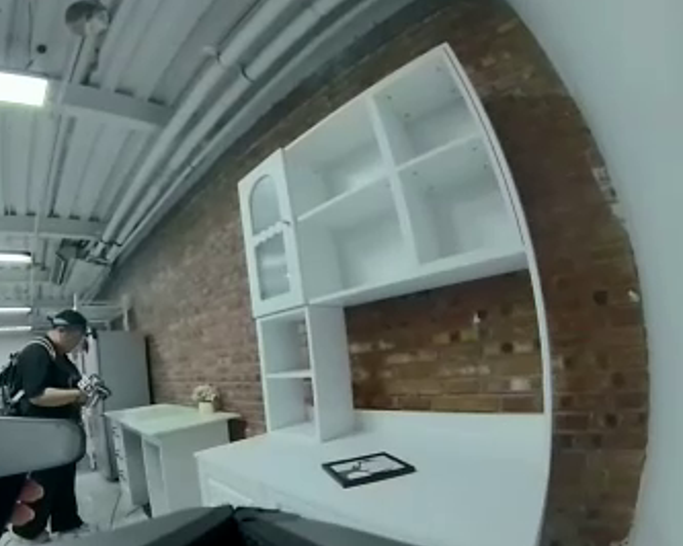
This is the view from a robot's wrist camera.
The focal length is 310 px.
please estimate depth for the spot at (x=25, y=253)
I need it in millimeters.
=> 2249 mm
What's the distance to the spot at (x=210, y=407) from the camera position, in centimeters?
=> 172.0 cm
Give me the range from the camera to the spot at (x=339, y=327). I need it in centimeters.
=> 124.7 cm
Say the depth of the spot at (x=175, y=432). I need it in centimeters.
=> 132.2 cm
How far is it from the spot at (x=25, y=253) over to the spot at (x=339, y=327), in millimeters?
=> 3503 mm
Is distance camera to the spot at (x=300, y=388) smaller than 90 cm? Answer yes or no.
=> no
